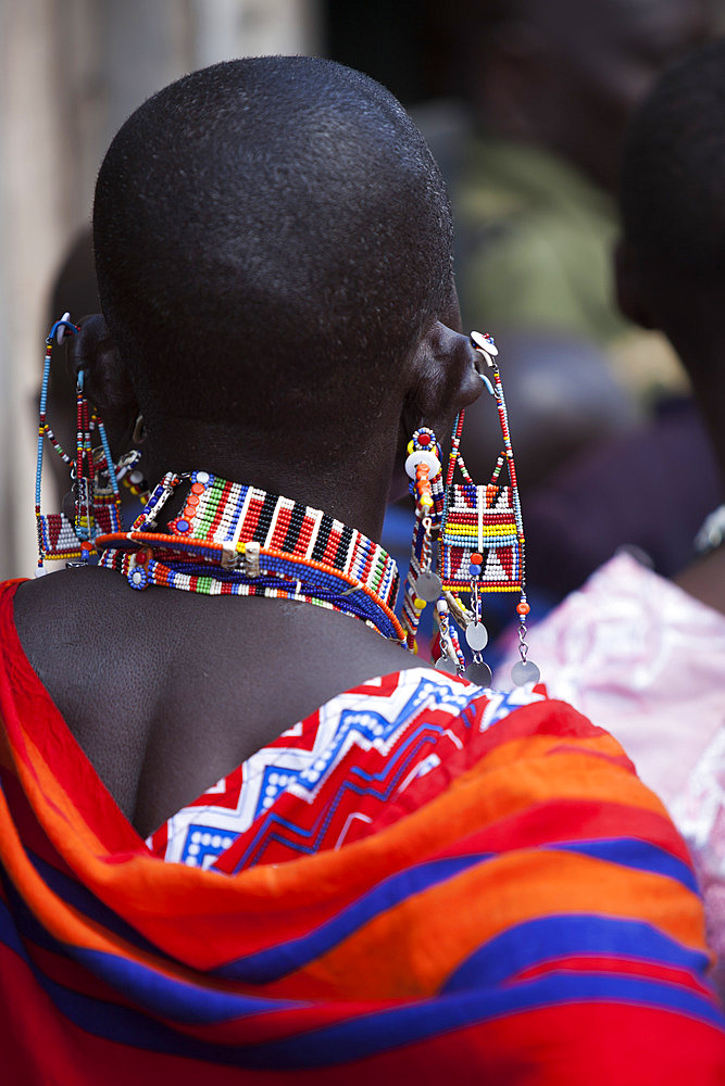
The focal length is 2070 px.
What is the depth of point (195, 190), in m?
0.86
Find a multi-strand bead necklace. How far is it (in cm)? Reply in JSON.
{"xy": [254, 550], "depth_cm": 88.1}
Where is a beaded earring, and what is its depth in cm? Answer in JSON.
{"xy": [469, 541], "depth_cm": 97.5}
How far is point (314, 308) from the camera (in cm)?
85.8
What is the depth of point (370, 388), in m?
0.89
